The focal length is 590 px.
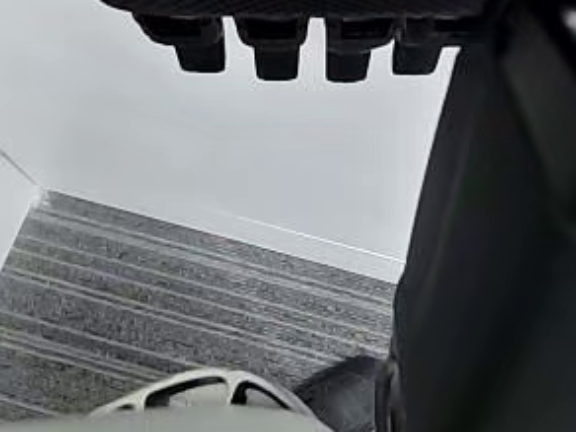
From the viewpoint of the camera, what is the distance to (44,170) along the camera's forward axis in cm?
60.1

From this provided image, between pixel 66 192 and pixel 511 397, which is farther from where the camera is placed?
pixel 66 192

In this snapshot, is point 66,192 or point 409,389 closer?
point 409,389

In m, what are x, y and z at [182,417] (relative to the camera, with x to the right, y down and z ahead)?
(-0.020, 0.037, 0.115)

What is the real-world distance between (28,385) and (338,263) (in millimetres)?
340

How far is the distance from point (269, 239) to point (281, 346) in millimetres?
114

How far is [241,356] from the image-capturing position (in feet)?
2.069

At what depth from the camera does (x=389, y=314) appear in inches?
25.18

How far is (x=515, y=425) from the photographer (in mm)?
57

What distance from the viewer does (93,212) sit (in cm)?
67.0

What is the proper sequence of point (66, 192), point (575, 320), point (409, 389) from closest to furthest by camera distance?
point (575, 320) < point (409, 389) < point (66, 192)

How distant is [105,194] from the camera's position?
2.062 feet

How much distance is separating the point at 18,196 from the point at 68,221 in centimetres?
5.8

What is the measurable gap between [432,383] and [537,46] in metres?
0.037

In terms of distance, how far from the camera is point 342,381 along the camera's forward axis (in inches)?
23.59

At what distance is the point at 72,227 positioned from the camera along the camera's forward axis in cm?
66.6

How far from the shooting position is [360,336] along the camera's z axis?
636 mm

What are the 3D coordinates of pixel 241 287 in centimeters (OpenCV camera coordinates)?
(-5.0, 7.6, 64.8)

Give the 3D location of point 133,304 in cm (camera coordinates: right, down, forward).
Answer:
(-16.5, 9.3, 64.4)

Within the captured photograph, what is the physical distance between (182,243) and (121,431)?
568mm

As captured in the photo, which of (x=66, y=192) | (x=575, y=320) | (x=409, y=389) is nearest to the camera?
(x=575, y=320)

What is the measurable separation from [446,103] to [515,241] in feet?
0.060
